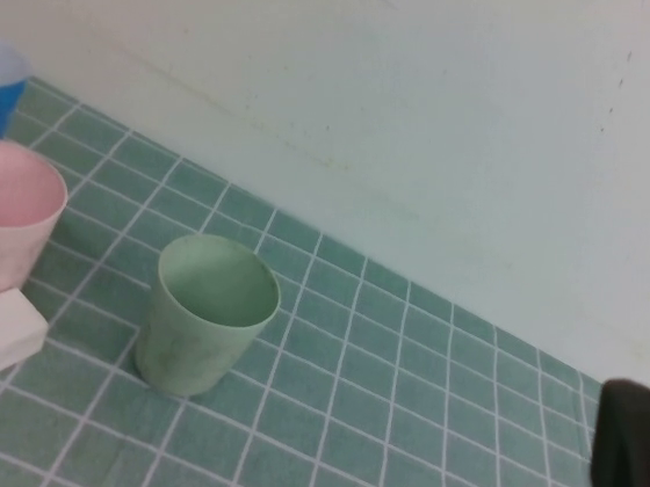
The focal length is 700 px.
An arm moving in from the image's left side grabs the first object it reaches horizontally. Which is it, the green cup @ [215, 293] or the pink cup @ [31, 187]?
the pink cup
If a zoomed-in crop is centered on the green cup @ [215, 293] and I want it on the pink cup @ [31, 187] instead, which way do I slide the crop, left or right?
left
